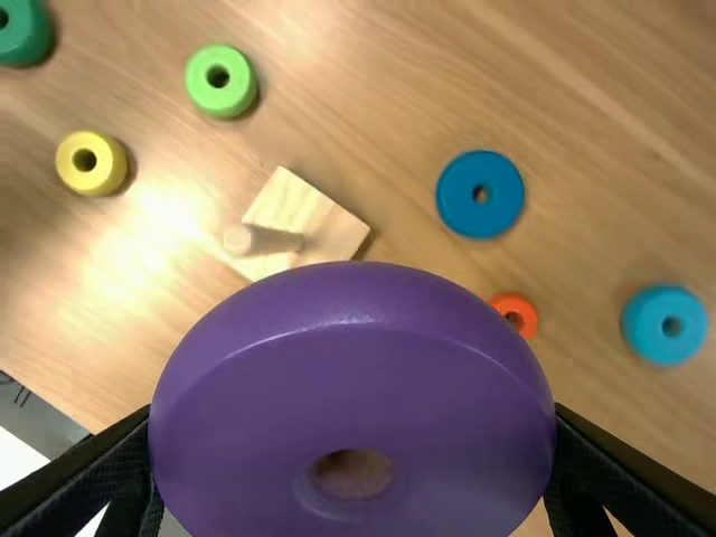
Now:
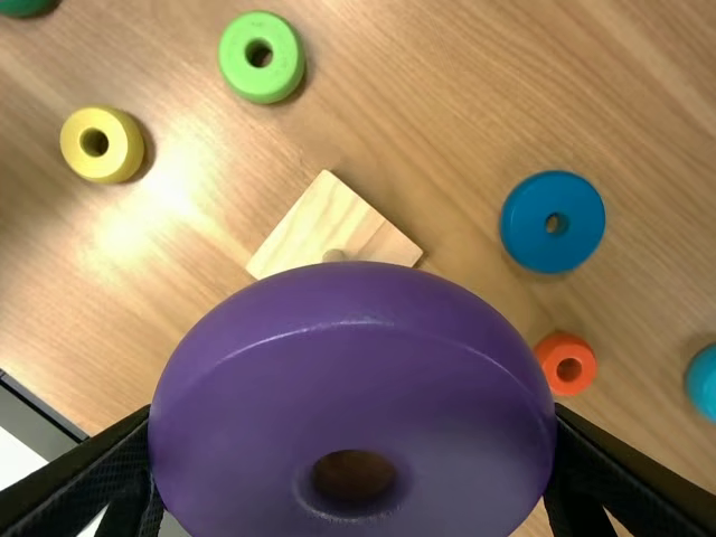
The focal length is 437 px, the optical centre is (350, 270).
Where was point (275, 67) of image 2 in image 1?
[232, 87]
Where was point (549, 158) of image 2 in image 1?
[471, 142]
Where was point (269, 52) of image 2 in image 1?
[226, 75]
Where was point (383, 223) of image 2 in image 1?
[333, 207]
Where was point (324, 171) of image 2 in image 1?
[279, 167]
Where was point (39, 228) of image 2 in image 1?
[38, 241]
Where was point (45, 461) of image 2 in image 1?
[45, 459]
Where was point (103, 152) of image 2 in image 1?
[92, 168]
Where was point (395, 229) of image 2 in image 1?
[344, 212]
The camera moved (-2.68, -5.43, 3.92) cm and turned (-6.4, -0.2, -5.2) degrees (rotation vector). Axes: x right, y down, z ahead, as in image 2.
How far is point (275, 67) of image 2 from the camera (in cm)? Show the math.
Same point in image 1: (232, 87)
Lens distortion: small
Without the rotation = (232, 87) rotated by (6.4, 0.2, 5.2) degrees = (247, 16)
Disparity in y = 16 − 67 = -51 px
Pixels from centre = 16 − 270 = -254 px
Depth = (focal length × move down − pixels from centre × move ahead) ÷ disparity = (437 × (-5.43) − (-254) × 3.92) ÷ (-51) = (-2372.91 − (-995.68)) ÷ (-51) = -1377.23 ÷ (-51) = 27.0 cm
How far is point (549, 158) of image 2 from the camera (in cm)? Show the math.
Same point in image 1: (471, 142)
Lens distortion: small
Without the rotation = (471, 142) rotated by (6.4, 0.2, 5.2) degrees = (491, 99)
Disparity in y = 99 − 158 = -59 px
Pixels from centre = 99 − 270 = -171 px
Depth = (focal length × move down − pixels from centre × move ahead) ÷ disparity = (437 × (-5.43) − (-171) × 3.92) ÷ (-59) = (-2372.91 − (-670.32)) ÷ (-59) = -1702.59 ÷ (-59) = 28.9 cm
